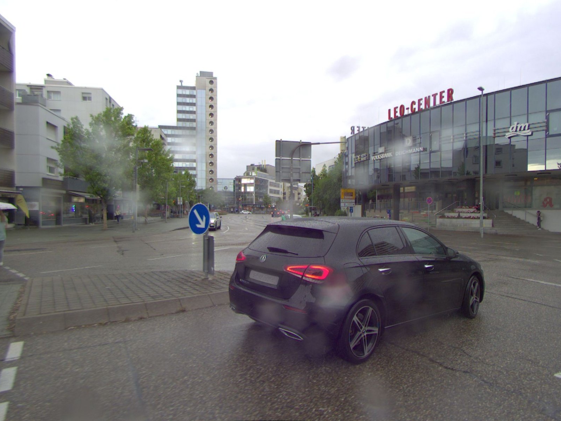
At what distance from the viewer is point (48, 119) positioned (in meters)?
27.9

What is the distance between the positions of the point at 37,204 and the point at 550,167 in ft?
133

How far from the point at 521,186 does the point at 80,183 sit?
4273 cm

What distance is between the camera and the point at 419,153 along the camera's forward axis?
32.2 metres

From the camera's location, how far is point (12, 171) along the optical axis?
25.7m

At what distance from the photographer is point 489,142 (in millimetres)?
30982

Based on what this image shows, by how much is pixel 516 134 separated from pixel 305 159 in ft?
66.2

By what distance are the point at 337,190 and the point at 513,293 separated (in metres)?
56.1

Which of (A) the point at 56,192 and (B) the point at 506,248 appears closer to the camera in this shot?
(B) the point at 506,248

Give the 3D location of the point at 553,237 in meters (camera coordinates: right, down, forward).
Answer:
(20.19, 1.93, 25.87)

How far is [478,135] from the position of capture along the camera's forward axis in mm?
31214

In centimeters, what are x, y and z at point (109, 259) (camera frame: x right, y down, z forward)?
(-495, 138, 993)

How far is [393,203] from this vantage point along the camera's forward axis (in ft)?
145

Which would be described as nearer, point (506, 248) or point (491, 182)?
point (506, 248)

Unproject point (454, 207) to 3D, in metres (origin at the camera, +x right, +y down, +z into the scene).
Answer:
(17.23, -0.25, 34.58)

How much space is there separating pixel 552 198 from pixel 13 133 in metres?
45.6

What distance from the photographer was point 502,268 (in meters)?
10.0

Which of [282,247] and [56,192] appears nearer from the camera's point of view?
[282,247]

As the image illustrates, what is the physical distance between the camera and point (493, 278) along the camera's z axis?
8366 mm

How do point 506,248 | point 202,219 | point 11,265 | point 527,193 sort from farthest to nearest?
point 527,193
point 506,248
point 11,265
point 202,219

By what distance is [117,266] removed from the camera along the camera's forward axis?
356 inches

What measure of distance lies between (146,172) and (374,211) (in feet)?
101

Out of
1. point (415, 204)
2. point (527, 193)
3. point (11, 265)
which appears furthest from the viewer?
point (415, 204)
